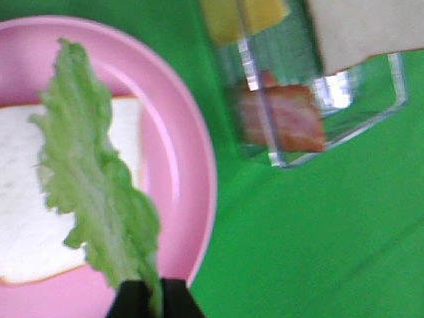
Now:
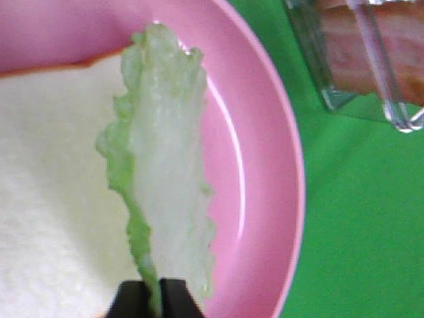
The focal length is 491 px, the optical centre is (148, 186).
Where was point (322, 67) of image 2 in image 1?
[240, 127]
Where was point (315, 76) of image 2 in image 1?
[235, 133]
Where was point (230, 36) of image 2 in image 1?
[174, 98]
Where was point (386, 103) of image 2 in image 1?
[272, 150]
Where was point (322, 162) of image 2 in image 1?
[237, 194]
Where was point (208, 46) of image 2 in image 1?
[159, 102]
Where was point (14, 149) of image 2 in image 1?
[29, 149]
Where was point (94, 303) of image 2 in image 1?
[62, 259]
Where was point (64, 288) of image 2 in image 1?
[47, 245]
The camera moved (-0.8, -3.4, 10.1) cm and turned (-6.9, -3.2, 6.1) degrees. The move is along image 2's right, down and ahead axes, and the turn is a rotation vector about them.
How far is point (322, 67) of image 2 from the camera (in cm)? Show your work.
In image 1: (240, 127)
Lens distortion: small
With the camera's turn undone = (240, 127) rotated by (6.9, 3.2, -6.1) degrees = (261, 53)
Parallax in x = 261 − 322 = -61 px
Pixels from centre = 261 − 148 = 113 px
Depth = (focal length × move right − pixels from centre × move ahead) ÷ parallax = (491 × (-0.8) − 113 × 10.1) ÷ (-61) = (-392.8 − 1141.3) ÷ (-61) = -1534.1 ÷ (-61) = 25.1 cm
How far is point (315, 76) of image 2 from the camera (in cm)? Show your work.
In image 1: (235, 133)
Lens distortion: small
With the camera's turn undone = (235, 133) rotated by (6.9, 3.2, -6.1) degrees = (256, 60)
Parallax in x = 256 − 315 = -59 px
Pixels from centre = 256 − 148 = 108 px
Depth = (focal length × move right − pixels from centre × move ahead) ÷ parallax = (491 × (-0.8) − 108 × 10.1) ÷ (-59) = (-392.8 − 1090.8) ÷ (-59) = -1483.6 ÷ (-59) = 25.1 cm
